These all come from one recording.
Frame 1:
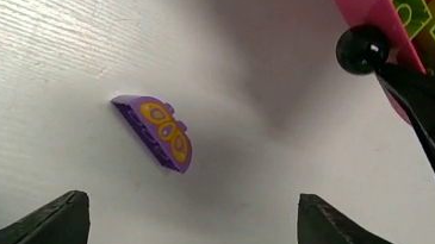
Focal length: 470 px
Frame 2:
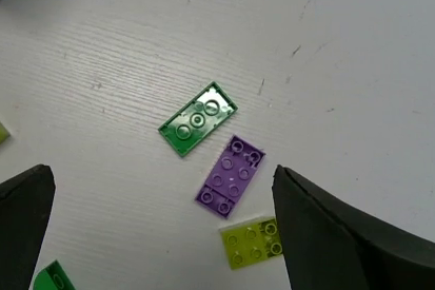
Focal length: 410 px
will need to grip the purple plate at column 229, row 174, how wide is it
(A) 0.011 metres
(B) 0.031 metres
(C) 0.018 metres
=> B
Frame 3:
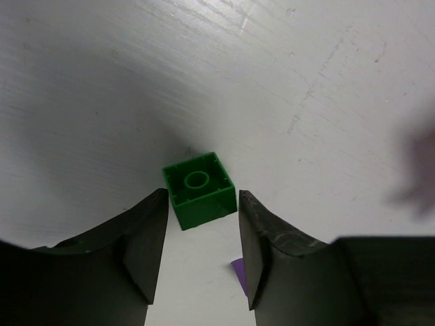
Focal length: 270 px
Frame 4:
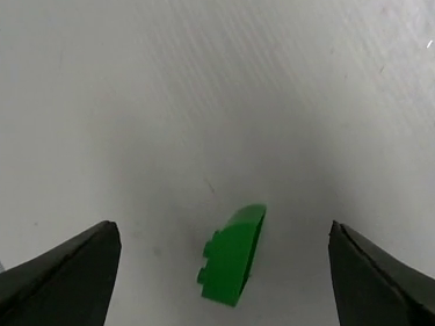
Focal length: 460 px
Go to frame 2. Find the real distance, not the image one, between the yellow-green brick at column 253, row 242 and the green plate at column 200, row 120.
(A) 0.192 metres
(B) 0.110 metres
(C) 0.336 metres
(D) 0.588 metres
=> B
